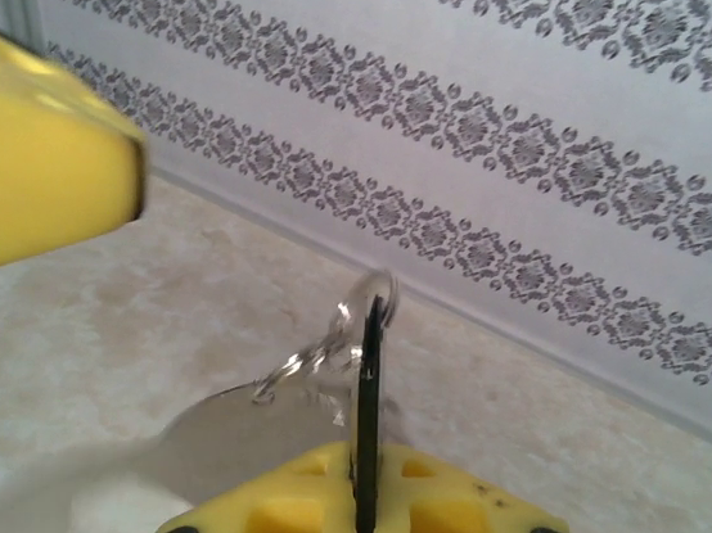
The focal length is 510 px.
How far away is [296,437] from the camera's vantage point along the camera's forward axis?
42.1 centimetres

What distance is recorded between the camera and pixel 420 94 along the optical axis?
1.722ft

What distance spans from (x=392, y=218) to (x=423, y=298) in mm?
106

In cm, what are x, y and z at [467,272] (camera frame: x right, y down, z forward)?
(13.2, 0.8, 59.9)

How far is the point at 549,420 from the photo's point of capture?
498 millimetres

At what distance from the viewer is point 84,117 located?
75mm

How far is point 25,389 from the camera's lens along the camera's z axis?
414mm

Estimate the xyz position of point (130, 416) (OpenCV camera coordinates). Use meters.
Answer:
(-0.186, 0.124, 0.414)

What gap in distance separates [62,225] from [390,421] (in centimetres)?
41.9

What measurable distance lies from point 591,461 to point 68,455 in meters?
0.45

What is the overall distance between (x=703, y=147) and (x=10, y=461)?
612 mm

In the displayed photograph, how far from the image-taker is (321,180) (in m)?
0.63

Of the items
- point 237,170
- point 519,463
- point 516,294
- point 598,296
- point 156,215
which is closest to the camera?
point 519,463

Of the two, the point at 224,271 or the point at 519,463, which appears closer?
the point at 519,463

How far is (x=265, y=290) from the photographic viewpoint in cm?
56.5

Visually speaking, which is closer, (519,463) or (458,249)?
(519,463)

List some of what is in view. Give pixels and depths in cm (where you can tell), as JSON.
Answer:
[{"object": "tiny black-headed key", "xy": [370, 339], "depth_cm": 6.7}, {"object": "slippery-looking silvery wire keyring", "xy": [319, 347]}]

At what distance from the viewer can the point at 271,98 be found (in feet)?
2.00
